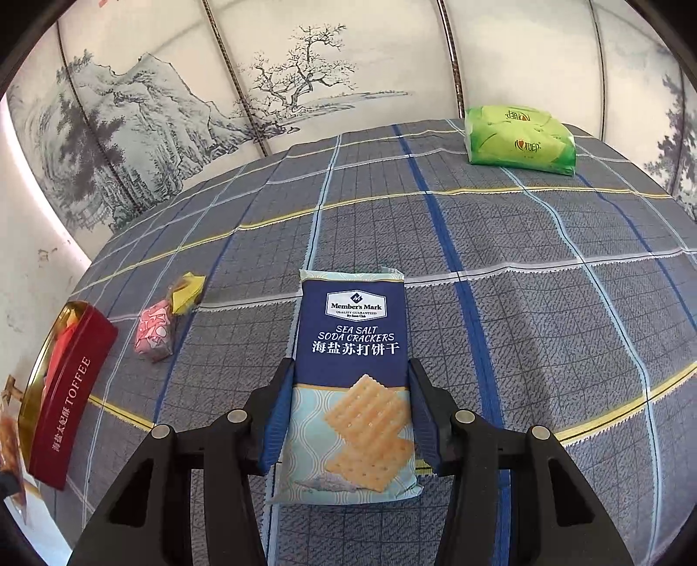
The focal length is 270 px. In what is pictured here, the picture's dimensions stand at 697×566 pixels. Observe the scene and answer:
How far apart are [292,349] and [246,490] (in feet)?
0.346

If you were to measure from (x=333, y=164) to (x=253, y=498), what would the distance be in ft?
1.220

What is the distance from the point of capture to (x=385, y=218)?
0.723 feet

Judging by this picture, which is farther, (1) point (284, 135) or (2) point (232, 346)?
(1) point (284, 135)

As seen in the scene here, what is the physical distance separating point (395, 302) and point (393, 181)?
181 mm

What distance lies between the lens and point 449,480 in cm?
8.9

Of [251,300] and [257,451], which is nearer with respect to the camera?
[257,451]

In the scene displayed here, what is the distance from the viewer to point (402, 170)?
27.8 cm

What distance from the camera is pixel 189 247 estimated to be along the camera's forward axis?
0.292 metres

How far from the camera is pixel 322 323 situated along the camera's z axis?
0.126m

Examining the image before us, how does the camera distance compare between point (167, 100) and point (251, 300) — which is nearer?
point (251, 300)

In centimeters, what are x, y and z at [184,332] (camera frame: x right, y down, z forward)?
(-13.7, 3.1, 19.1)

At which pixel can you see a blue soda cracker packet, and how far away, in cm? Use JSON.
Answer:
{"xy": [353, 383], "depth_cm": 10.9}

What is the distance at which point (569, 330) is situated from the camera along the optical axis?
11.4 cm

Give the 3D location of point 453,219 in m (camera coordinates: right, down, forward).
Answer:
(0.084, -0.062, 0.199)

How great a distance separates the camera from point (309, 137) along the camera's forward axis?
0.561 metres

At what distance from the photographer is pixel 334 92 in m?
0.474

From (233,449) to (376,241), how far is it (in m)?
0.173
